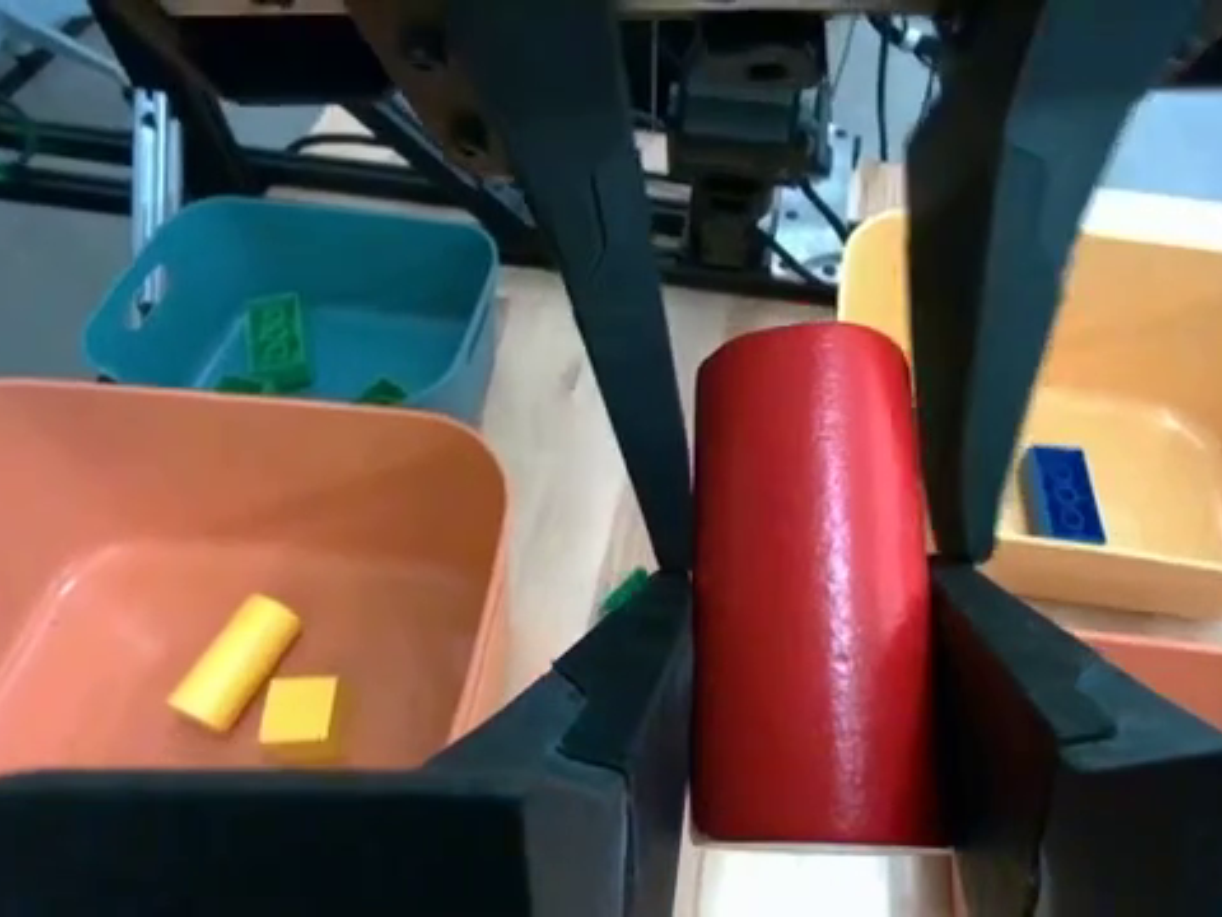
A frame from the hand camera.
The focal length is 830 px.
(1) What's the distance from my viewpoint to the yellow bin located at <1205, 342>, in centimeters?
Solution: 48.6 centimeters, roughly.
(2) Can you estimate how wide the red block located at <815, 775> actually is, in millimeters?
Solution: roughly 27 millimeters
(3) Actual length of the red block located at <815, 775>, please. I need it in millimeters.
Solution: Looks like 60 millimeters.
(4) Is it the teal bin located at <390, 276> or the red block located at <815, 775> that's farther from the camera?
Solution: Looks like the teal bin.
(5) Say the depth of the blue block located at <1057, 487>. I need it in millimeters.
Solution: Depth: 465 millimeters.
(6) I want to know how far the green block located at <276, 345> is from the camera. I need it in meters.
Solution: The camera is 0.514 meters from the green block located at <276, 345>.
